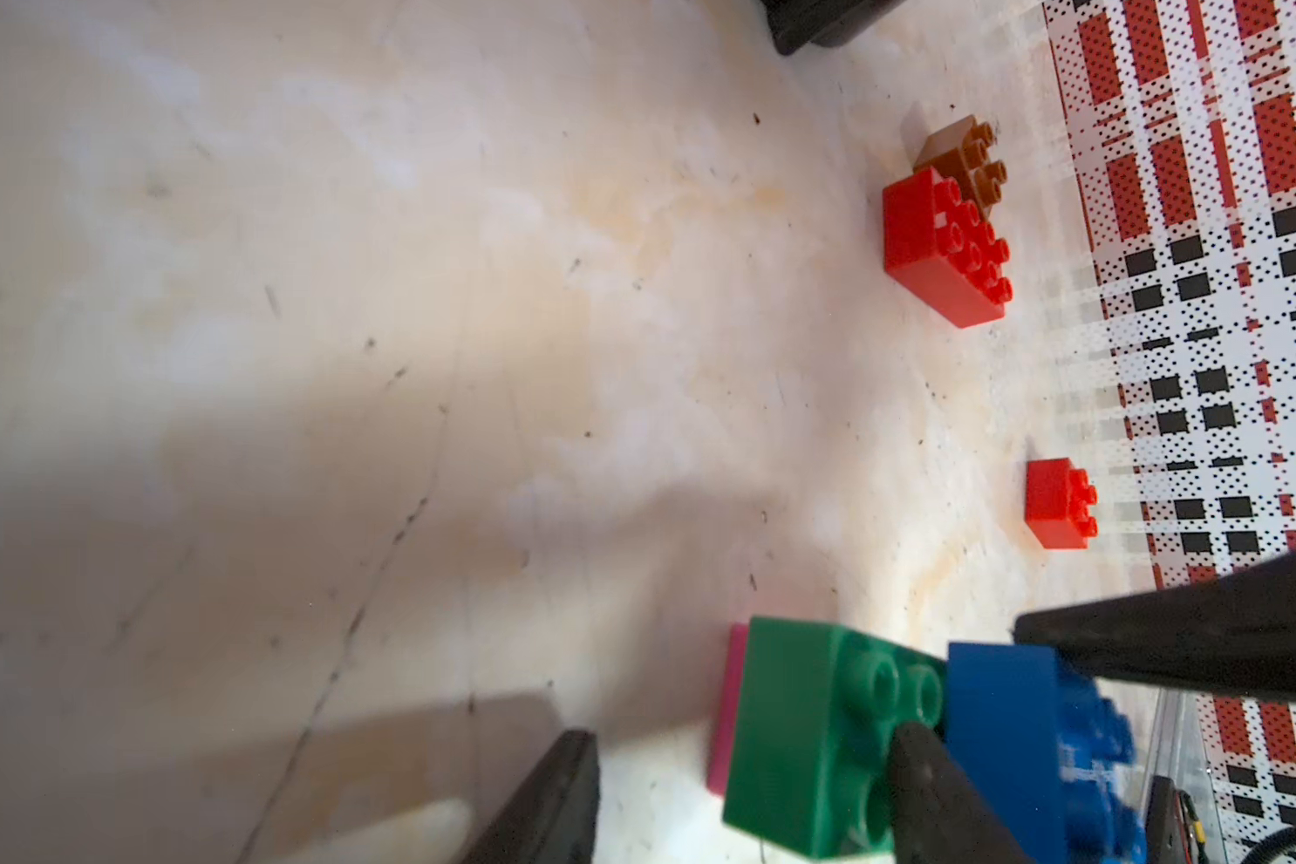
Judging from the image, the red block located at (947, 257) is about 3 inches long.
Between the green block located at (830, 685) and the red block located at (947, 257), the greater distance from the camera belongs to the red block.
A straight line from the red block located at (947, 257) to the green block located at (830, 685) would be 6 inches long.
